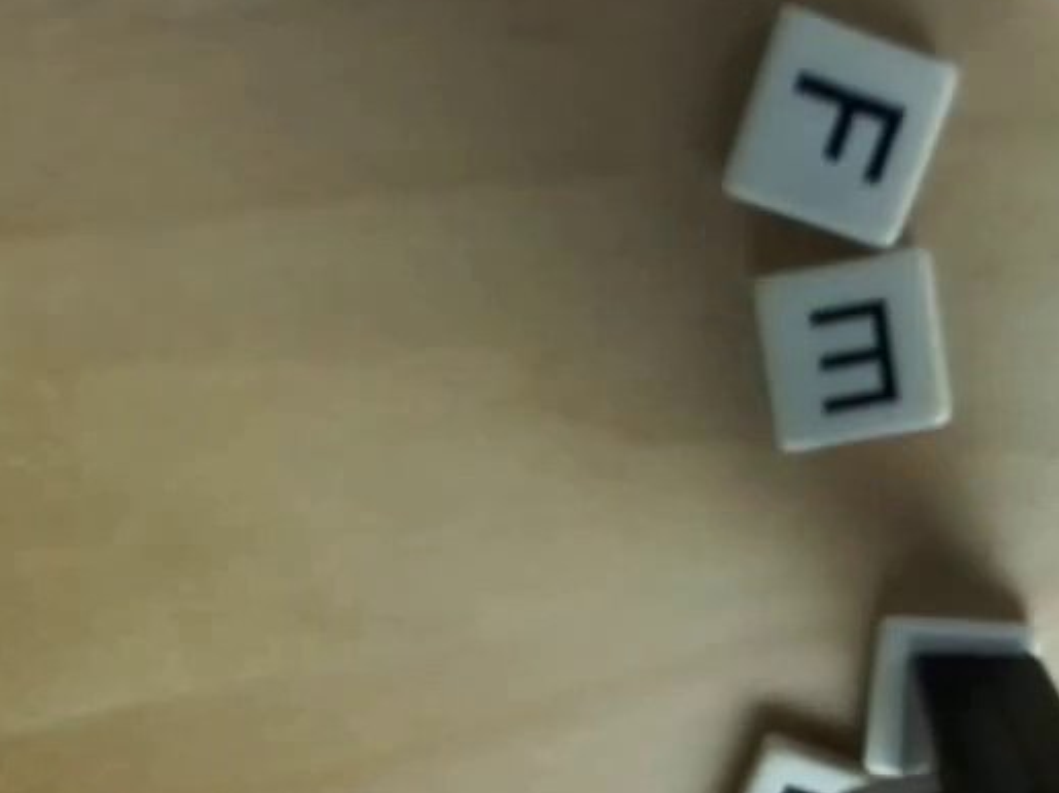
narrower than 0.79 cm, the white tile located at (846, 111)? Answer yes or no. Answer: no
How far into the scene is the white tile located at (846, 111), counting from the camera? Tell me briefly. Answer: Around 14.7 cm.
